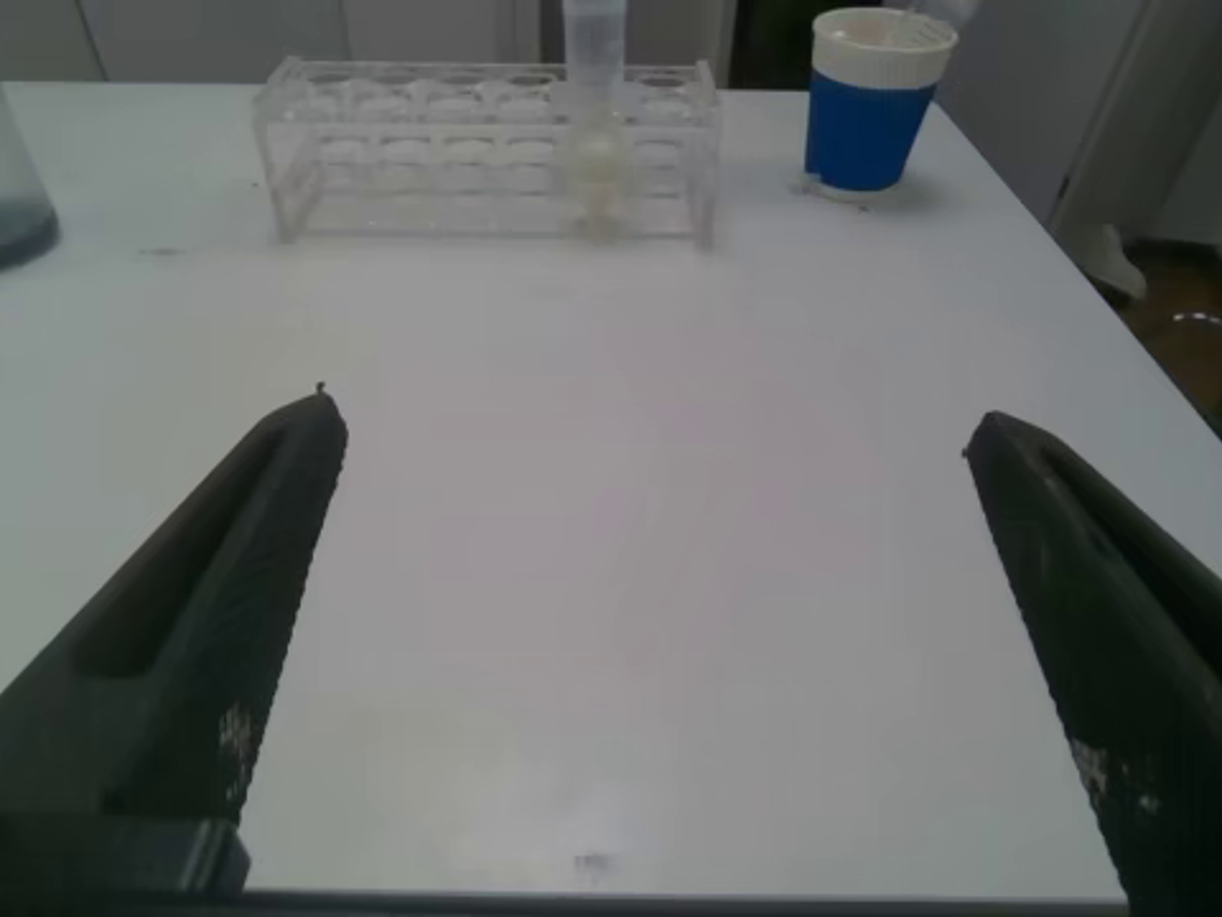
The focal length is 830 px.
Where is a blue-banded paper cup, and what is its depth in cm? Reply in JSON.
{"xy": [879, 49], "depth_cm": 43.3}
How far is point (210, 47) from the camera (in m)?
1.269
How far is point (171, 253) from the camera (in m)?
0.443
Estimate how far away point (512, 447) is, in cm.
33.1
